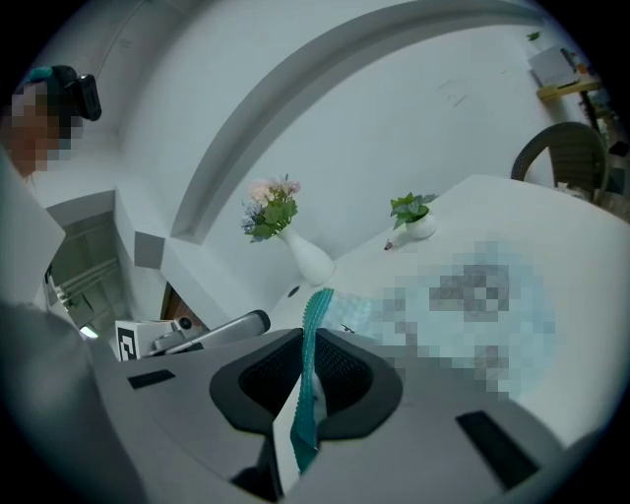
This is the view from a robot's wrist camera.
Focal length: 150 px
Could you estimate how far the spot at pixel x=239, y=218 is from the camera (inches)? 28.8 in.
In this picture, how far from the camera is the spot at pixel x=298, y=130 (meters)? 0.527 m.
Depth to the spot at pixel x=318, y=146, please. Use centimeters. 54.1 cm.
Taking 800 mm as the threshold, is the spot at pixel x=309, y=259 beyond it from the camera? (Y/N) N.
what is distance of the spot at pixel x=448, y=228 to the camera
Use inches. 8.4 in.
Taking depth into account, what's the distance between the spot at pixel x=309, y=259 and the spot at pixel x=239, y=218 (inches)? 20.8 in.
